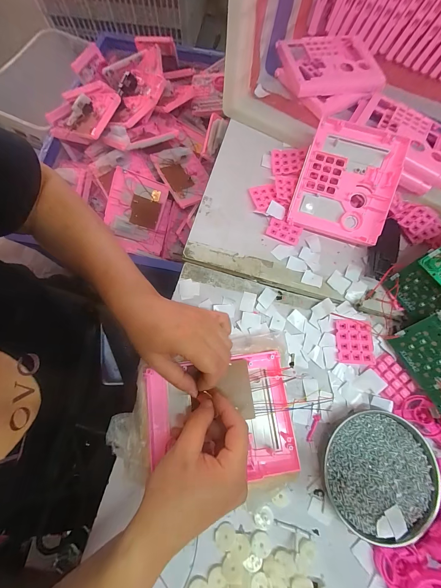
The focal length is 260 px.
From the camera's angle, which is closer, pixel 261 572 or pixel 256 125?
pixel 261 572

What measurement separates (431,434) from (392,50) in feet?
2.210

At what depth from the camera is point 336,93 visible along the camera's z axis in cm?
44.3

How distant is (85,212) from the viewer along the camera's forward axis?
1.059 ft

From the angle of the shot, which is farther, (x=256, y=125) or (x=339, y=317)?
(x=256, y=125)

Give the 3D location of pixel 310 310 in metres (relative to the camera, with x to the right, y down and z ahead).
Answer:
(0.132, 0.024, 0.379)

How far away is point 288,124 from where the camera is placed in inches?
17.91

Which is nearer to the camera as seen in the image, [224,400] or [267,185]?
[224,400]

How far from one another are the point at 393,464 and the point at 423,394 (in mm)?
97

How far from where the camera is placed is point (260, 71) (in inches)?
18.38

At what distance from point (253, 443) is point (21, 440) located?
9.10 inches

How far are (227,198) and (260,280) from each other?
14.8 centimetres

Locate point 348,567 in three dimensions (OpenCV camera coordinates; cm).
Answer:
(14.6, 31.3, 29.5)

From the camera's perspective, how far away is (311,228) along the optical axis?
39.2 cm

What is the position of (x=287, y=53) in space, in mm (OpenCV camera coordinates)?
(120, -434, 465)

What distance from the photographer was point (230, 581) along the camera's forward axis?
0.917 feet

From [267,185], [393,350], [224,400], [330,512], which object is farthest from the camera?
[267,185]

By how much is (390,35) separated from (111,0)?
4.927 feet

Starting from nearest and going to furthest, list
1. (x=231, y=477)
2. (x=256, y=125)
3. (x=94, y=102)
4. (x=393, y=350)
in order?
(x=231, y=477) < (x=393, y=350) < (x=256, y=125) < (x=94, y=102)

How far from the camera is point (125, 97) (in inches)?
29.36

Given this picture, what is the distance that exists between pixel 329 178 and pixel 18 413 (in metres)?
0.470

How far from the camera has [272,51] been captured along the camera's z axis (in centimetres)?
46.1

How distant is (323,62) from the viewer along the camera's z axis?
0.454 m
